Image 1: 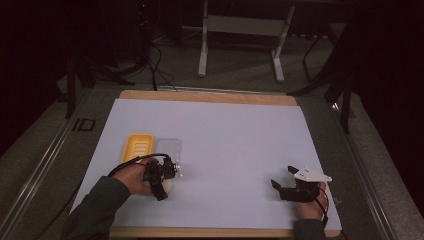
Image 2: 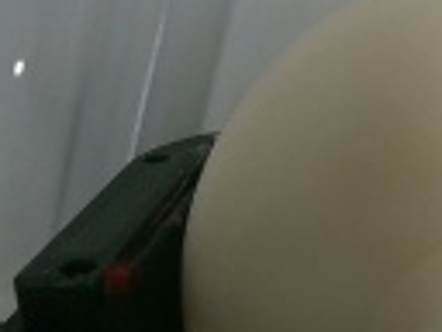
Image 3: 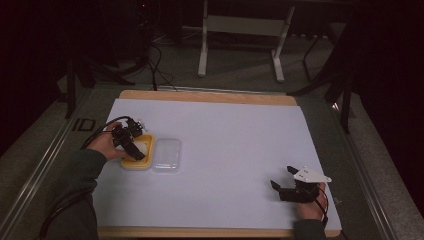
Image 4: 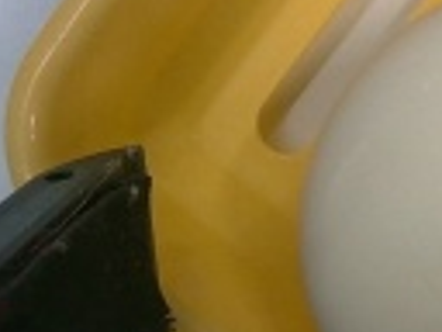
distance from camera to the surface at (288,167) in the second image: 2.7 inches.
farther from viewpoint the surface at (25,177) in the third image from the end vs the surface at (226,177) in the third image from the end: The surface at (25,177) in the third image from the end.
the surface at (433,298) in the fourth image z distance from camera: 3.3 inches.
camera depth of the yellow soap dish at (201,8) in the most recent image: 4.7 inches.
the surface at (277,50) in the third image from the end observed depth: 4.0 inches.
